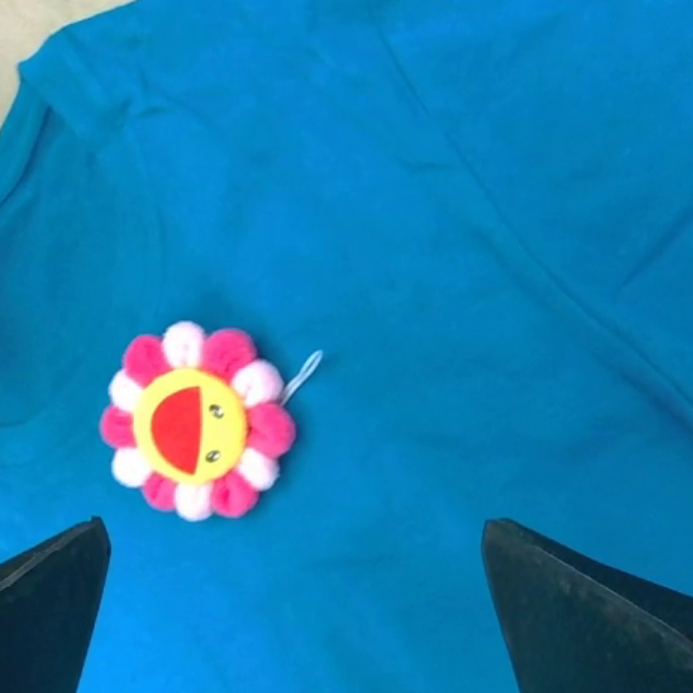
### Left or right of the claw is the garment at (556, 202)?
Right

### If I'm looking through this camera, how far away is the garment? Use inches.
About 7.4 in

